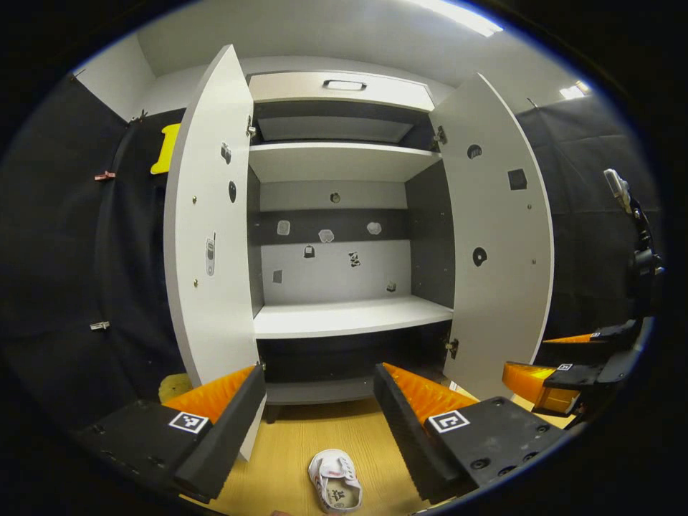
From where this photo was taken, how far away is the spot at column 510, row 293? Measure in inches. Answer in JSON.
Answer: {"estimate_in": 12.1}
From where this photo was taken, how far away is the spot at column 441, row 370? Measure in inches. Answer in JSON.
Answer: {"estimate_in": 19.7}
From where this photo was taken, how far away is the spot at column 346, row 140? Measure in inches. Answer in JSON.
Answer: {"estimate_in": 28.8}
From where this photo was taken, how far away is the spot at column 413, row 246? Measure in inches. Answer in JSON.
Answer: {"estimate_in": 28.8}
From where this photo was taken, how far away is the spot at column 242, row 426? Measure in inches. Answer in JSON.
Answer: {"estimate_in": 3.2}
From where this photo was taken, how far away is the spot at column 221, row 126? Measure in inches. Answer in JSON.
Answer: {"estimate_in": 10.2}
